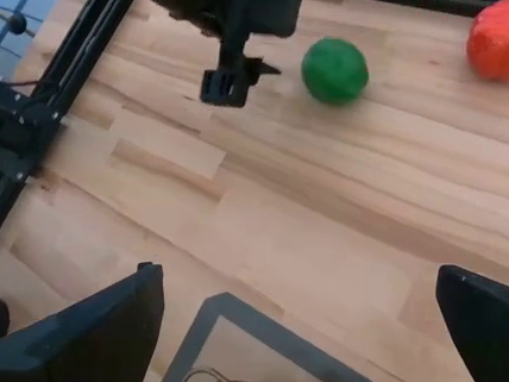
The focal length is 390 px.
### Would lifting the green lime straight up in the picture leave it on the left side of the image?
No

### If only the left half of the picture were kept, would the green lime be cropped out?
Yes

